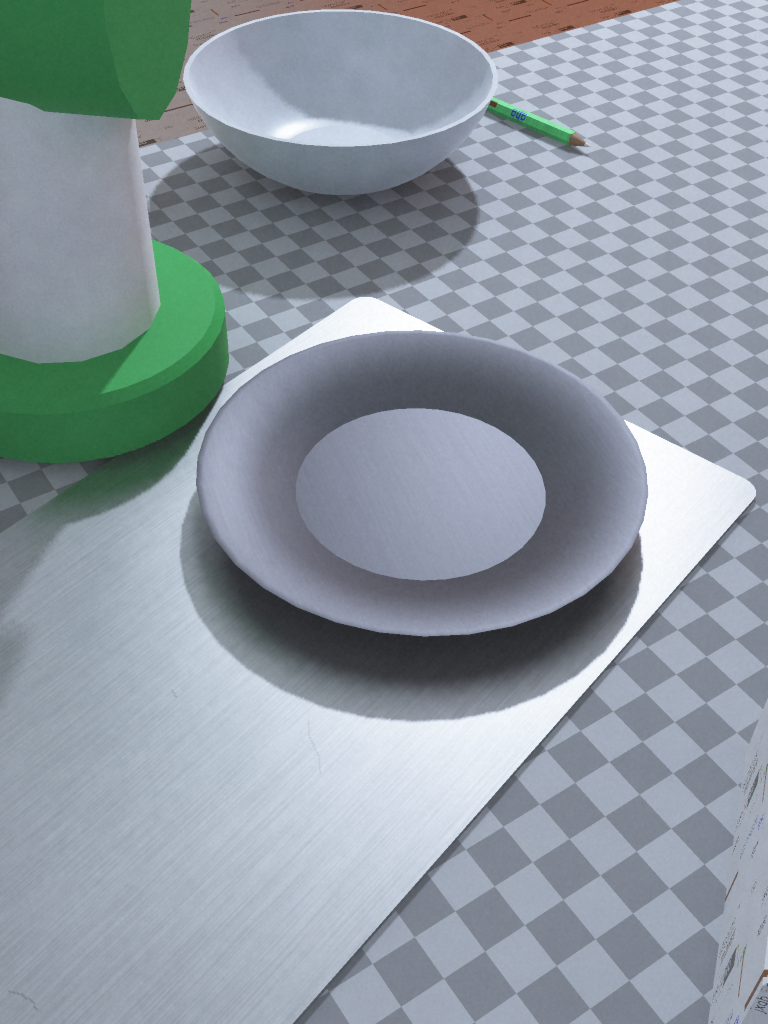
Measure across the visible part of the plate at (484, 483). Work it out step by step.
Physical size ~ 18.4 cm
Endpoints: (196, 483), (647, 483)
Apparent size = 647 - 196 = 451 px
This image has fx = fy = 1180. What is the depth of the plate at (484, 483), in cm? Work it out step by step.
Distance = focal length * physical size / apparent size = 1180 * 18.4 / 451 = 48.1 cm
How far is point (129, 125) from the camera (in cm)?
47.1
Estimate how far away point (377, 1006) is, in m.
0.350
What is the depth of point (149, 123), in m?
2.522
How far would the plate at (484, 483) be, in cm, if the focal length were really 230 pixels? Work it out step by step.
Distance = focal length * physical size / apparent size = 230 * 18.4 / 451 = 9.4 cm
